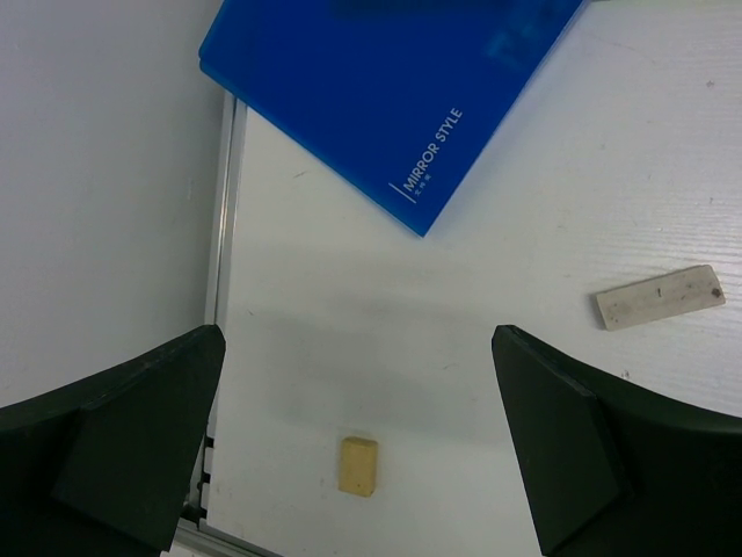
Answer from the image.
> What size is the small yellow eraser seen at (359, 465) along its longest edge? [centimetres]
3.4 centimetres
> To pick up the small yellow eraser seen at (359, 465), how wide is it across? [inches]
0.9 inches
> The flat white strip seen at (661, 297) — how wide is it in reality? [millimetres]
21 millimetres
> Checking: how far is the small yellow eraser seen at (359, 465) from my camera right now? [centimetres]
28.2 centimetres
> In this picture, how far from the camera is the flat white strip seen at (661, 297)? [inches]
8.7 inches
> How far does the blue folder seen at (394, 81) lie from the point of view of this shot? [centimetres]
27.4 centimetres
